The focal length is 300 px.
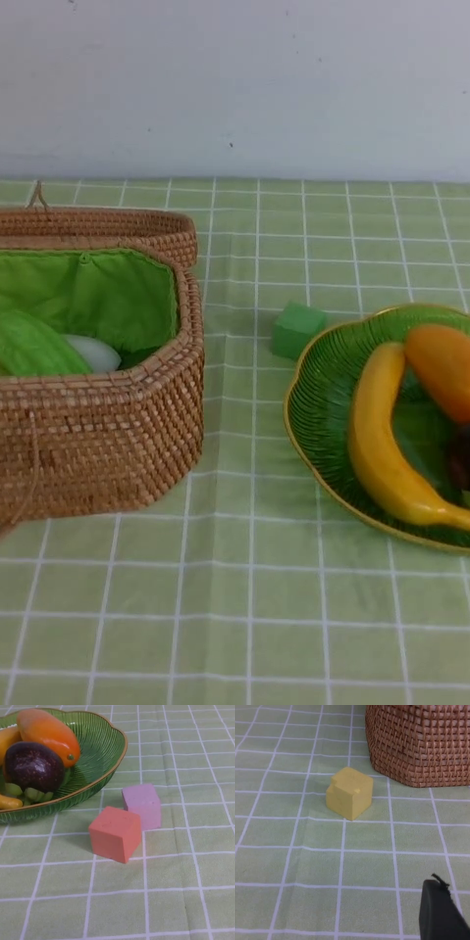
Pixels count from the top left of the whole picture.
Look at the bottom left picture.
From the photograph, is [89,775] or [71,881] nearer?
[71,881]

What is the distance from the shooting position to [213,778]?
372mm

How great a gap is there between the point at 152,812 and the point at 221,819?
78mm

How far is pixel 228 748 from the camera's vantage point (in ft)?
1.40

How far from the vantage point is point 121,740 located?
1.296ft

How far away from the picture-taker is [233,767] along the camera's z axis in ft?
1.27

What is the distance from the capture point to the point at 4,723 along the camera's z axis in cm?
46.2

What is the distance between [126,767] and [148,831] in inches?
5.25

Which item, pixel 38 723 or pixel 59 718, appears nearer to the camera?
pixel 38 723

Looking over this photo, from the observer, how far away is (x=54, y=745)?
1.227ft

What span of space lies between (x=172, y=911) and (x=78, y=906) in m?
0.08

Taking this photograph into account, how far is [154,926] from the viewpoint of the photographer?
0.23 m

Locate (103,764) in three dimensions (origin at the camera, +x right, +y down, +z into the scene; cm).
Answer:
(-1.9, -7.8, 41.2)

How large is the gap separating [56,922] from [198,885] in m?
0.12

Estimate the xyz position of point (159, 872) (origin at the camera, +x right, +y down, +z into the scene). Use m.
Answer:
(0.038, 0.045, 0.270)

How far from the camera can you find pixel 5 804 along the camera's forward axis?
341mm
